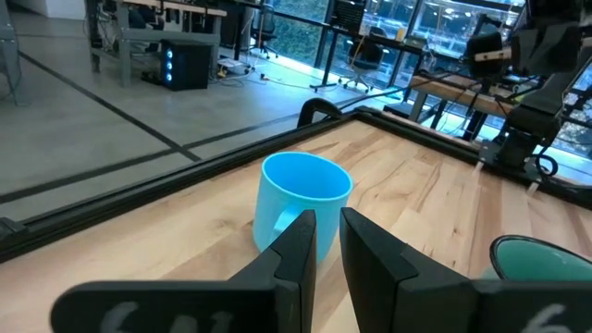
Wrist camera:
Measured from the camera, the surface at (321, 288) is 0.28 m away.
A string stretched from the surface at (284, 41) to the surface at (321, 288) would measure 5.20 m.
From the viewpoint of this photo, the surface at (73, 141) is 1.96 m away.
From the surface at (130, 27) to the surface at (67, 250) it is 3.59 m.
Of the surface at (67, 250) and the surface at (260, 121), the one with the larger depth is the surface at (260, 121).
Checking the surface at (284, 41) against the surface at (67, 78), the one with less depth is the surface at (67, 78).
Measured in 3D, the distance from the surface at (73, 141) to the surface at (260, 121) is 1.53 m.
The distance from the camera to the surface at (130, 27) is 3.10 m.
